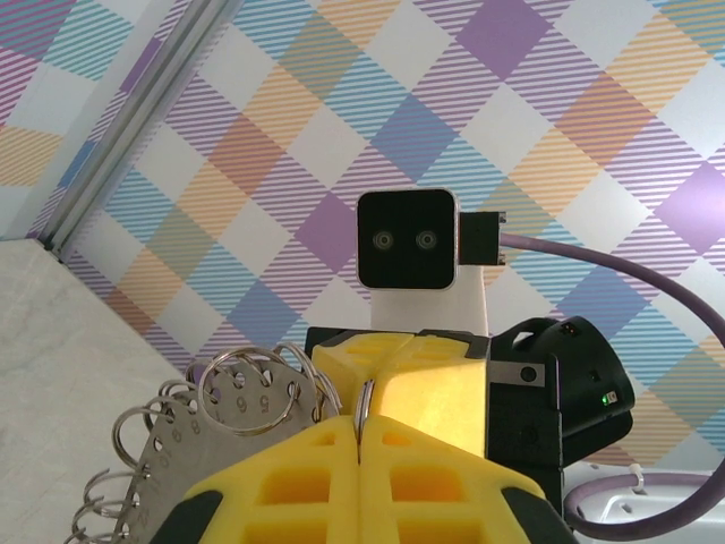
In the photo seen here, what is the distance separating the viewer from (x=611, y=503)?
0.886 feet

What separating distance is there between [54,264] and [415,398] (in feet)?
2.330

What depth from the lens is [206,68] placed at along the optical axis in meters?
0.654

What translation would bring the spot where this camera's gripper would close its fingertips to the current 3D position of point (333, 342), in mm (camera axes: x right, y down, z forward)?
(-8, -13, 49)

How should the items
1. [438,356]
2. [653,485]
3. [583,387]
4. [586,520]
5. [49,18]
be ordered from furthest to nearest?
[49,18] → [653,485] → [586,520] → [583,387] → [438,356]

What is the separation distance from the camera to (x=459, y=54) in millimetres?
595

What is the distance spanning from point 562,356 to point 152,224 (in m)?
0.656

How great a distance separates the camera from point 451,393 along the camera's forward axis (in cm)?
10.7

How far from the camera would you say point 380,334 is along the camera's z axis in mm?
155

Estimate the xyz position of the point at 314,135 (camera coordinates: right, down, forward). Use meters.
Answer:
(-0.061, -0.200, 0.646)

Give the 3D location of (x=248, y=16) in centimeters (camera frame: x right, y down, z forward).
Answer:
(-15.4, -36.9, 63.3)

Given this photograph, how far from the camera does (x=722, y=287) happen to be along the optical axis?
1.940 feet

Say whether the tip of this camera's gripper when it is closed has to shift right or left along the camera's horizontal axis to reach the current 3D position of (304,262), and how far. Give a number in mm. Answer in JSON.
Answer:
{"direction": "left", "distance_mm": 80}

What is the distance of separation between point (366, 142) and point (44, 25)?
0.392 meters

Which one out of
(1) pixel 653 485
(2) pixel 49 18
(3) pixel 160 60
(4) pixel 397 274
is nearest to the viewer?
(4) pixel 397 274

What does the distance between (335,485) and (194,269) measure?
69.1 centimetres

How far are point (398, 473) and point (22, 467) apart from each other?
0.478 metres

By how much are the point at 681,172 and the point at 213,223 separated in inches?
25.96

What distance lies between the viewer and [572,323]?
241 millimetres

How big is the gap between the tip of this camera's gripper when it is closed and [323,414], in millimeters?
18

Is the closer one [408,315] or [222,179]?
[408,315]

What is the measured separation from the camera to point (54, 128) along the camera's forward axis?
0.578m

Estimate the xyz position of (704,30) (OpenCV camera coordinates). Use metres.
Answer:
(0.429, -0.300, 0.545)

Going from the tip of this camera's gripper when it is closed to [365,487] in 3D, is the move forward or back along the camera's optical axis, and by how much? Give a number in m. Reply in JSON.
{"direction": "back", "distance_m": 0.029}

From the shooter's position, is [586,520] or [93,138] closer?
[586,520]

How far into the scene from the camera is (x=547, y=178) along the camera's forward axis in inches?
23.76
